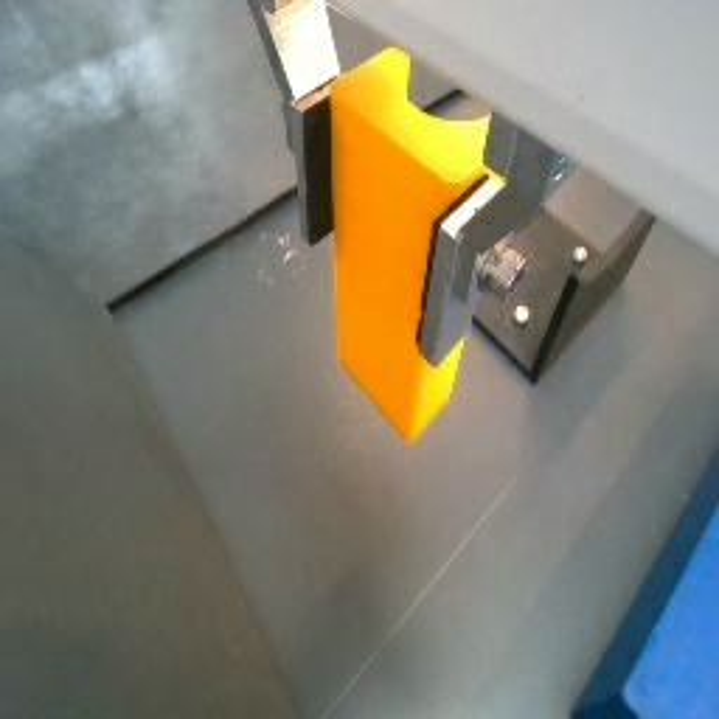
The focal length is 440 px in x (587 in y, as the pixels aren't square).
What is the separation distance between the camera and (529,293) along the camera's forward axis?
32.7 centimetres

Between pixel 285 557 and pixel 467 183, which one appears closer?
pixel 467 183

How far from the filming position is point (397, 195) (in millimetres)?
126

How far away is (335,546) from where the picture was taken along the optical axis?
24.5 centimetres

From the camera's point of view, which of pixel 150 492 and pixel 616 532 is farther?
pixel 616 532

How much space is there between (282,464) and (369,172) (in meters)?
0.170

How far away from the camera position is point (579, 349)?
31.2 centimetres

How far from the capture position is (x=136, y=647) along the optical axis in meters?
0.169

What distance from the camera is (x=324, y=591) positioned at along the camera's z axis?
0.766 ft

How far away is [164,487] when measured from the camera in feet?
0.773

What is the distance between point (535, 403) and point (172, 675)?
0.779 feet

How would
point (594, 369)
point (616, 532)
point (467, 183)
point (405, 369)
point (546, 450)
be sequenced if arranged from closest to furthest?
point (467, 183), point (405, 369), point (616, 532), point (546, 450), point (594, 369)

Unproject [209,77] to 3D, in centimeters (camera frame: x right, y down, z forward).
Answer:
(-11.2, -16.9, 34.4)

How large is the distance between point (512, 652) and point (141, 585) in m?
0.179

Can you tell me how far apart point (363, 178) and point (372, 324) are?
46mm

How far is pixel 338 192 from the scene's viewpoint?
0.147 meters

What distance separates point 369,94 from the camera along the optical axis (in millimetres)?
128

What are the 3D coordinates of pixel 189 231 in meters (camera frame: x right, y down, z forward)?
(-0.125, -0.076, 0.338)

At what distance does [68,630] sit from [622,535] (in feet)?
0.896

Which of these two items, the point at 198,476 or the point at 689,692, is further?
the point at 198,476

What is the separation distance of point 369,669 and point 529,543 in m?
0.103

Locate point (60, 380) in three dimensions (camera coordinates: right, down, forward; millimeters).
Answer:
(-156, 7, 235)

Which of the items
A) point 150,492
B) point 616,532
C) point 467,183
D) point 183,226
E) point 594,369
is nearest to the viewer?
point 467,183
